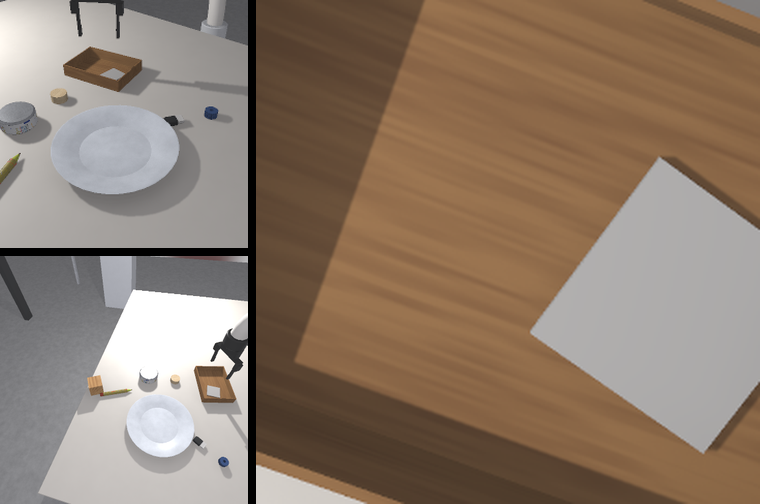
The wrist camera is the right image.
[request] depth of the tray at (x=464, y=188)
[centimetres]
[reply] Roughly 23.4 centimetres.
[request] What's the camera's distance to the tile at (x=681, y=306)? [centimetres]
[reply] Roughly 23.5 centimetres.
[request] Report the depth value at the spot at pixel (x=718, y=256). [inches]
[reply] Roughly 9.1 inches.
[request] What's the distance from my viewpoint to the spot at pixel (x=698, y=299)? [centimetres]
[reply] Roughly 23.5 centimetres.
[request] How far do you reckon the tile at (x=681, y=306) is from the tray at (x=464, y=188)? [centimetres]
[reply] Roughly 6.0 centimetres.
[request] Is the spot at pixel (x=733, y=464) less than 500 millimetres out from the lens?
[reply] Yes.
